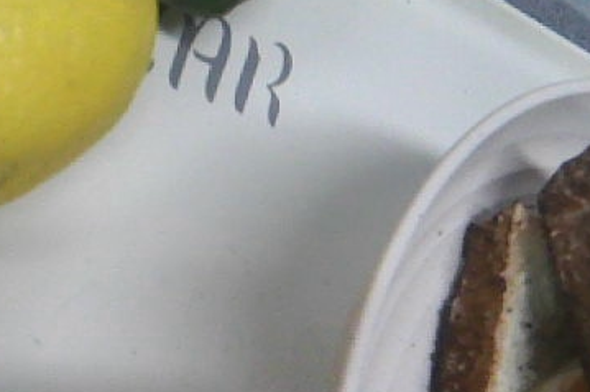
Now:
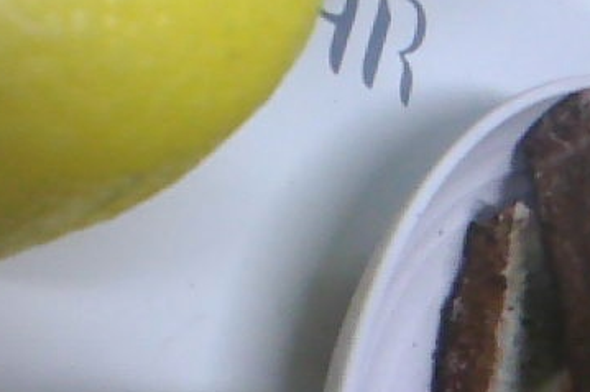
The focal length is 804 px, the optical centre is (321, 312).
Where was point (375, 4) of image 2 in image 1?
[246, 48]
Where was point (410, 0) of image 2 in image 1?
[277, 45]
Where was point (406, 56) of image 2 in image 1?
[274, 88]
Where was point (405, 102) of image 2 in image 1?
[272, 125]
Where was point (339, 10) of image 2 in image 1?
[214, 54]
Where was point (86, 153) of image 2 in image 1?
out of view
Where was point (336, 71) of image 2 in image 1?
[210, 100]
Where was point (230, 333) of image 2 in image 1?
[119, 295]
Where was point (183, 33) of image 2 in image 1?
[31, 70]
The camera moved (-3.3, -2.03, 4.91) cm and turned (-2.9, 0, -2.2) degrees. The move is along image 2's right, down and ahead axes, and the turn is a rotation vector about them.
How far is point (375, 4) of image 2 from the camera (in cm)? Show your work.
In image 1: (246, 48)
Lens distortion: small
With the camera's turn undone = (246, 48) rotated by (2.9, 0, 2.2) degrees = (256, -1)
Parallax in x = 256 - 375 = -119 px
Pixels from centre = 256 - 321 = -65 px
Depth = (focal length × move right - pixels from centre × move ahead) / parallax = (804 × (-3.3) - (-65) × 4.91) / (-119) = (-2653.2 - (-319.15)) / (-119) = -2334.05 / (-119) = 19.6 cm
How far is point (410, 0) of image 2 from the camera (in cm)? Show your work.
In image 1: (277, 45)
Lens distortion: small
With the camera's turn undone = (277, 45) rotated by (2.9, 0, 2.2) degrees = (287, -3)
Parallax in x = 287 - 410 = -123 px
Pixels from centre = 287 - 321 = -34 px
Depth = (focal length × move right - pixels from centre × move ahead) / parallax = (804 × (-3.3) - (-34) × 4.91) / (-123) = (-2653.2 - (-166.94)) / (-123) = -2486.26 / (-123) = 20.2 cm
